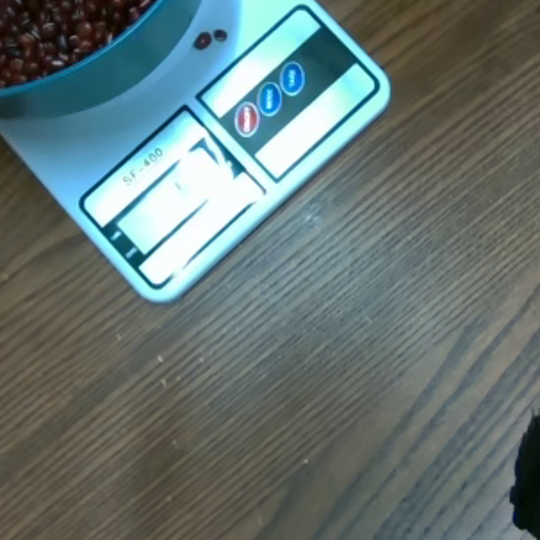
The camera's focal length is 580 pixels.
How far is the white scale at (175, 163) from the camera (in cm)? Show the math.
True size ≈ 15.0 cm
Opposite edges: (74, 218), (315, 4)
Size in pixels = √((315 − 74)² + (218 − 4)²) = 322 px
Depth = focal length × true size / size in pixels = 580 × 15.0 / 322 = 27.0 cm
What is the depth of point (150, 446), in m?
0.263
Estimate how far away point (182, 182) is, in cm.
26.4
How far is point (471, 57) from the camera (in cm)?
28.3
